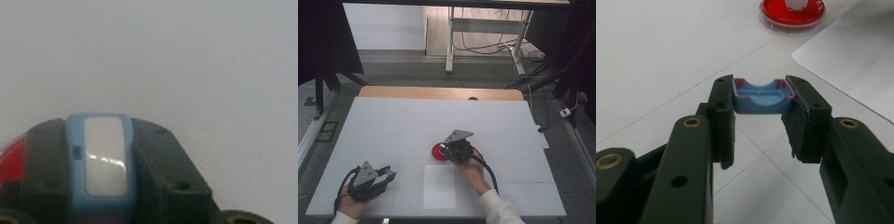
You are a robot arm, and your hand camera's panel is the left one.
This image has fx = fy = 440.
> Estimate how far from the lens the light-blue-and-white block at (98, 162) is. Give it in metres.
Close to 0.089 metres.
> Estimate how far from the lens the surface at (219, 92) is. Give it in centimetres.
Approximately 19.0 centimetres.
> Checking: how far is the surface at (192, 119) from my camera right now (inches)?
Maybe 7.1 inches.
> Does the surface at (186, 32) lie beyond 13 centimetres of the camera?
yes
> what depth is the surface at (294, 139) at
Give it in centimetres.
The camera is 18.3 centimetres from the surface at (294, 139).
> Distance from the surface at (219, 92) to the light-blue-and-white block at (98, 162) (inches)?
It comes to 4.3 inches.
